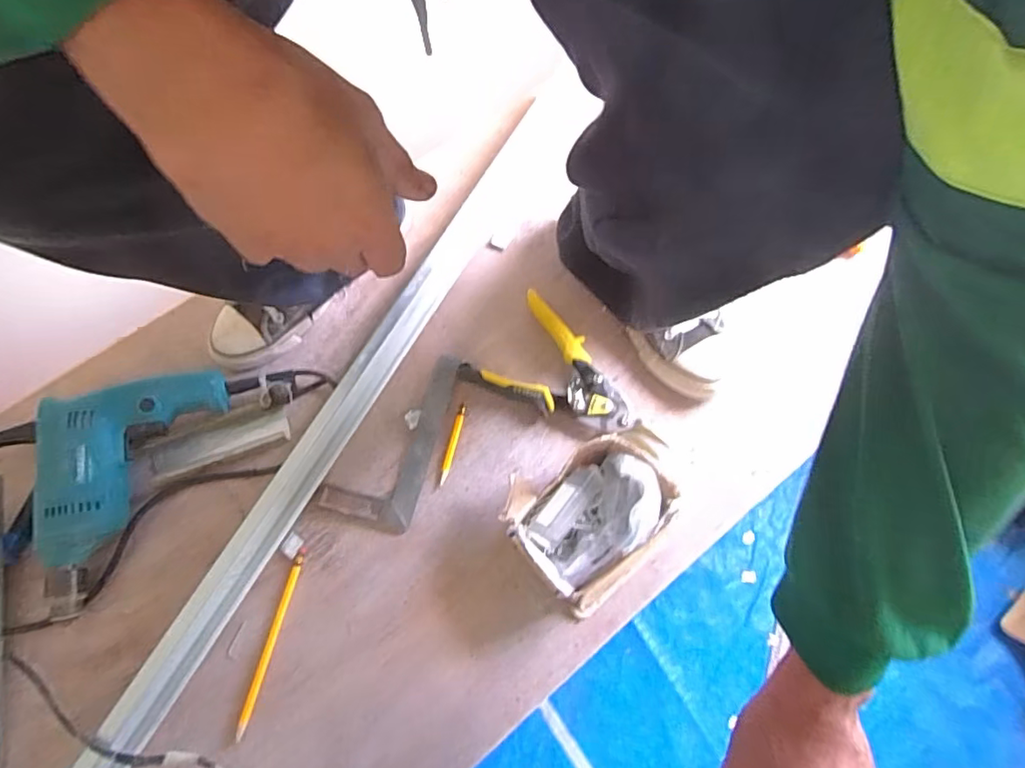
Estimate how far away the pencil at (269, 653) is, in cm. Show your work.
Edges: (303, 546), (236, 741)
Real size across the view ≈ 20.0 cm
Size in pixels = √((303 - 236)² + (741 - 546)²) = 206 px
Focal length ≈ 570 px
Depth = focal length · real size / size in pixels = 570 · 20.0 / 206 = 55.3 cm
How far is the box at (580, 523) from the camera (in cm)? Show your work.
Edges: (528, 562), (667, 447)
Real size across the view ≈ 17.4 cm
Size in pixels = √((667 - 528)² + (562 - 447)²) = 180 px
Depth = focal length · real size / size in pixels = 570 · 17.4 / 180 = 55.1 cm
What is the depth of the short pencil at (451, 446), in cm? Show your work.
Edges: (463, 403), (438, 488)
Real size across the view ≈ 9.6 cm
Size in pixels = √((463 - 438)² + (488 - 403)²) = 89 px
Depth = focal length · real size / size in pixels = 570 · 9.6 / 89 = 61.5 cm
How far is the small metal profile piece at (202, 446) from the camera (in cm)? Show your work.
Edges: (132, 471), (287, 416)
Real size across the view ≈ 17.9 cm
Size in pixels = √((287 - 132)² + (471 - 416)²) = 164 px
Depth = focal length · real size / size in pixels = 570 · 17.9 / 164 = 62.2 cm
